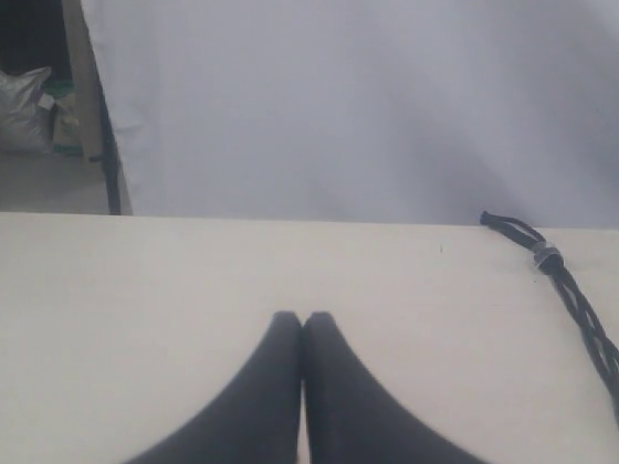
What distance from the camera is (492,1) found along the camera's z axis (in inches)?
31.37

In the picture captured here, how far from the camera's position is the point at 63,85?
3.025 meters

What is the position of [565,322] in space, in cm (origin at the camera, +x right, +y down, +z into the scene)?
(24.7, 8.7, 53.4)

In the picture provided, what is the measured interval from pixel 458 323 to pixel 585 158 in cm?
52.6

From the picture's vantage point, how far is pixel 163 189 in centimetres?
92.2

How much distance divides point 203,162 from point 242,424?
85.2cm

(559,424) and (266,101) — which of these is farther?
(266,101)

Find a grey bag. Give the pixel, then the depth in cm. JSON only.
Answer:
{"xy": [17, 102], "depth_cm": 289.0}

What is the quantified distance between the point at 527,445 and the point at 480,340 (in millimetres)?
120

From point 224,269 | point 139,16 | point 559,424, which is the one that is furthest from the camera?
point 139,16

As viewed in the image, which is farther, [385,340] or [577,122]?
[577,122]

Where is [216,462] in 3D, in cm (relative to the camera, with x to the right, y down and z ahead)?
(-1.0, 2.5, 6.1)

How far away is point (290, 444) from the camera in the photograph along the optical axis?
0.067m

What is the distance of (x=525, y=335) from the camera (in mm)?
509

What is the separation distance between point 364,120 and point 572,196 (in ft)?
1.234

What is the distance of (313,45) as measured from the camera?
0.818 m

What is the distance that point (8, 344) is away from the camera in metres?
0.444

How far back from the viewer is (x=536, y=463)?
0.374 m
